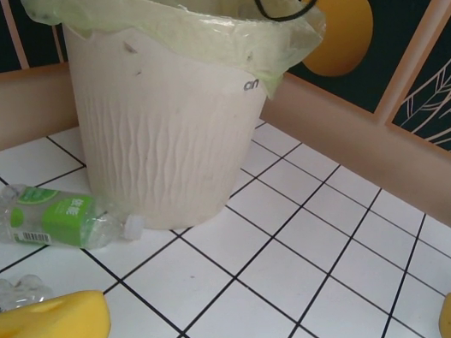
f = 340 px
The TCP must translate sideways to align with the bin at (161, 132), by 5 inches left.
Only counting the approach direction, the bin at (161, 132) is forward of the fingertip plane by 11 inches.
